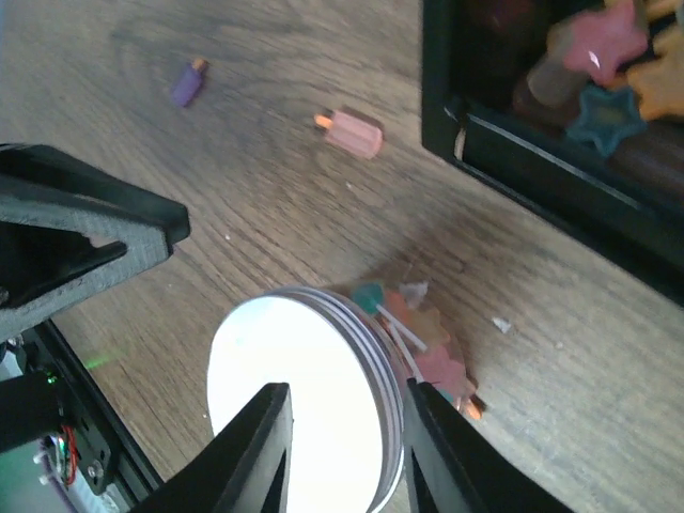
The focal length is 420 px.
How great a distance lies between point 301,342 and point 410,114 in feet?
0.359

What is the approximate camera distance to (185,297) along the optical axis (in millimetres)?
285

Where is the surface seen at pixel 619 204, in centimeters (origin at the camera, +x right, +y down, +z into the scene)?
(7.0, -1.3, 10.4)

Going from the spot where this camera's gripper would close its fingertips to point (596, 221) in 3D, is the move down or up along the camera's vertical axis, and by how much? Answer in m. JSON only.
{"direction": "up", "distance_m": 0.044}

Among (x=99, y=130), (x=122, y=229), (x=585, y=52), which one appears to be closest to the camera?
(x=585, y=52)

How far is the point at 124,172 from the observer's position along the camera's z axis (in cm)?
31.3

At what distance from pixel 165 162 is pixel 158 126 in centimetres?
2.5

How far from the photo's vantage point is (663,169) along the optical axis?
128mm

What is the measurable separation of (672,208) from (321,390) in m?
0.103

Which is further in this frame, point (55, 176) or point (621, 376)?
point (55, 176)

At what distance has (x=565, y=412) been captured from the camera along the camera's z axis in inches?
6.16

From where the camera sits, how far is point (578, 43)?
0.130 meters

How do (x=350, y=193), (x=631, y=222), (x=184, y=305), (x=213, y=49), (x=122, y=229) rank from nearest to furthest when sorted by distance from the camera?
(x=631, y=222), (x=122, y=229), (x=350, y=193), (x=213, y=49), (x=184, y=305)

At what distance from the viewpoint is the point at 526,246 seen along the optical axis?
0.159 metres

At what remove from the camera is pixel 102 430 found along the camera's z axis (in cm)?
36.1

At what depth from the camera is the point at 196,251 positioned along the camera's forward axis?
0.274 m

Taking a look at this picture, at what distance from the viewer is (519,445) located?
16.7 centimetres

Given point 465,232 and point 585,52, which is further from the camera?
point 465,232

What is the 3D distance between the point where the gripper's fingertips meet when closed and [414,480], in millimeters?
21

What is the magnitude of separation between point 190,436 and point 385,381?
0.233 m

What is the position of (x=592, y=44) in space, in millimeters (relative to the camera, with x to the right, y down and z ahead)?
(78, -66, 128)

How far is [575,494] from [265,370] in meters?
0.127

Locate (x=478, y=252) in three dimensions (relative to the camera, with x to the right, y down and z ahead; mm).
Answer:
(56, -1, 169)

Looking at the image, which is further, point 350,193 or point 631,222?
point 350,193

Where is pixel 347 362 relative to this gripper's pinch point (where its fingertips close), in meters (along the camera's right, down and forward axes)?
(0.001, -0.003, 0.027)

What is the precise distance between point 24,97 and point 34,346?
0.248 m

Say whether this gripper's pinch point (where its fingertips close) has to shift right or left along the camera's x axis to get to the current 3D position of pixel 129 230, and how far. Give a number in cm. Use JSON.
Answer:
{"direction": "left", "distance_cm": 8.2}
